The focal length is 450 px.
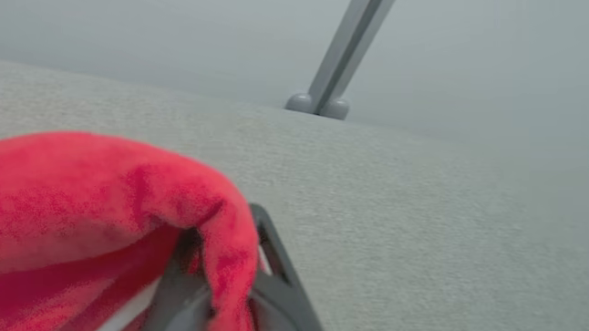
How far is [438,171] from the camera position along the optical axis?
1.117ft

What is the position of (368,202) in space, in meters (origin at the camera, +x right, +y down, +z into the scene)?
(0.044, 0.023, 0.286)

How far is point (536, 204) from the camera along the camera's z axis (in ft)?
1.197

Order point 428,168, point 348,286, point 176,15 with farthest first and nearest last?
point 176,15, point 428,168, point 348,286

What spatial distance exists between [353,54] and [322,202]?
1.095 ft

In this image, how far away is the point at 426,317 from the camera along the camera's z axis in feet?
0.792

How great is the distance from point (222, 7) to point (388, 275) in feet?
1.140

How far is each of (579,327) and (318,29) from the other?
1.228ft

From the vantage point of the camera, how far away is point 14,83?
0.836ft

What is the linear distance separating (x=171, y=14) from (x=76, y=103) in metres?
0.242

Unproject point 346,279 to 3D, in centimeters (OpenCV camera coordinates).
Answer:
(2.6, 5.9, 23.8)

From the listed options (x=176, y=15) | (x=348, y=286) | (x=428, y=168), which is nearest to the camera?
(x=348, y=286)

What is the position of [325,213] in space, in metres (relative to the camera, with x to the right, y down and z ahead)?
(0.017, 0.028, 0.265)

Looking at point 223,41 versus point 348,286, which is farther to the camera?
point 223,41

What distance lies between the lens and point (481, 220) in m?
0.317

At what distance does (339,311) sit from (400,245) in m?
0.066

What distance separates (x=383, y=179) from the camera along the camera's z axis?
30.7cm

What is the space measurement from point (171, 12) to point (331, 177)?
290mm

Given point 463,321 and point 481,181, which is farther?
point 481,181

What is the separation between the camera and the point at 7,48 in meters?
0.447

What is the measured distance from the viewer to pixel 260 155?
28.0 cm

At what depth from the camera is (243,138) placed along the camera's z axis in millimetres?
287
